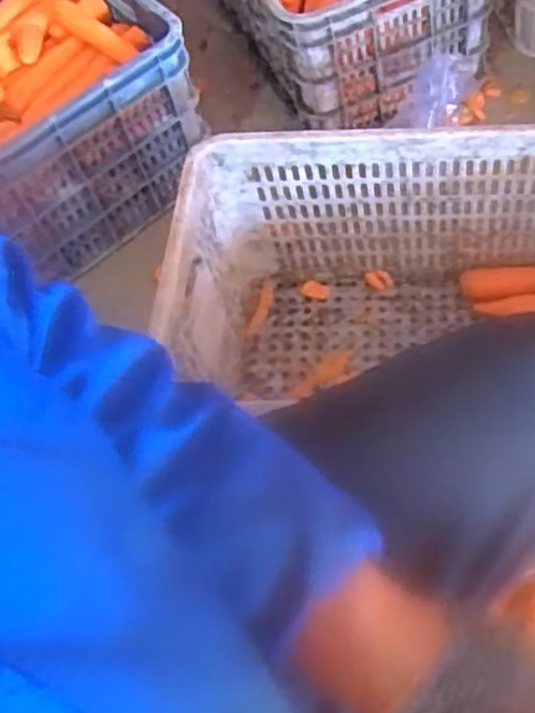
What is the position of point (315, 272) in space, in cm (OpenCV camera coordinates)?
(7.6, -12.5, 107.2)

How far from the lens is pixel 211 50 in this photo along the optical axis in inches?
54.69

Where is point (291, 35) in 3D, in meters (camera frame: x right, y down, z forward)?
(0.036, -0.453, 1.017)

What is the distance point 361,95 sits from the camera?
1.15 metres

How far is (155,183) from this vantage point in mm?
1160

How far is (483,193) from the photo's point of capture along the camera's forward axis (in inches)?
35.08

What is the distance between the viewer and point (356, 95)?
1.15 meters

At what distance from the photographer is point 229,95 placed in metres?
1.34

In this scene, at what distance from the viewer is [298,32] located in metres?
1.01

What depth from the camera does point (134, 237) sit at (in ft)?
3.91

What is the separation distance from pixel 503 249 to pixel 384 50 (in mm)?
368

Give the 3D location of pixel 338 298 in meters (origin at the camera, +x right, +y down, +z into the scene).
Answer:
(0.106, -0.086, 1.054)

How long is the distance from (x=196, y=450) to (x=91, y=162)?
0.78 m

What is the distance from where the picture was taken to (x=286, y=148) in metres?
0.87
